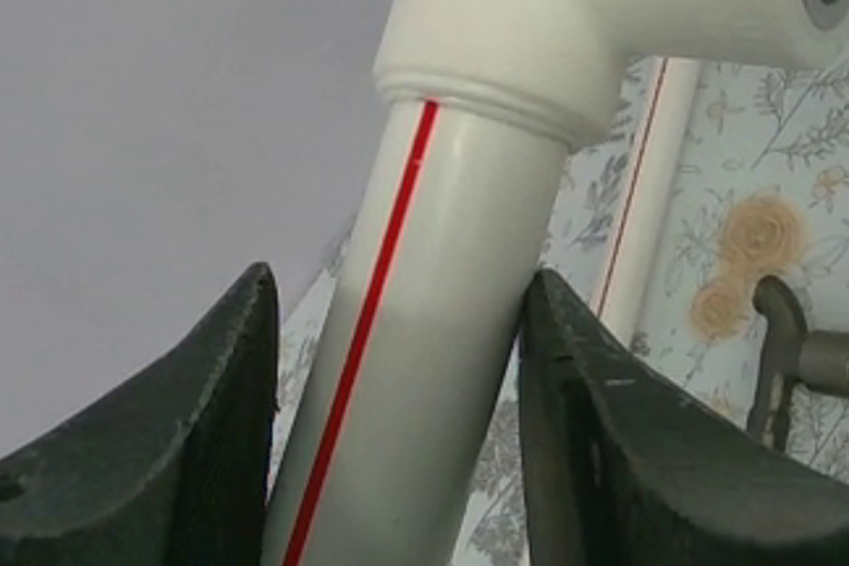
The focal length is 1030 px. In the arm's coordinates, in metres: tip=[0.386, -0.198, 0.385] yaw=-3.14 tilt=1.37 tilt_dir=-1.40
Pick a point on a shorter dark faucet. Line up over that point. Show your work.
Shorter dark faucet: pixel (837, 362)
Where the gripper would land: (405, 298)
Offset right in the picture ~ -0.049 m (measured parallel to the ground, though from here the point appears right of the landing spot)
Offset up in the picture ~ 0.067 m (measured parallel to the ground, though from here the point appears below the landing spot)
Picture right, in the arm's axes = (cos(yaw), sin(yaw)) = (cos(-3.14), sin(-3.14)) = (-1.000, -0.002)
Picture up, in the arm's axes = (-sin(yaw), cos(yaw)) = (0.002, -1.000)
Move = offset right * picture right + offset up * picture up = -0.049 * (-1.000, -0.002) + 0.067 * (0.002, -1.000) = (0.049, -0.067) m
New position = tip + move = (0.386, -0.198) + (0.049, -0.067) = (0.435, -0.265) m
Distance to move = sqrt(0.049**2 + (-0.067)**2) = 0.083 m
Lined up already (within 0.02 m)? 0.083 >= 0.02, so no
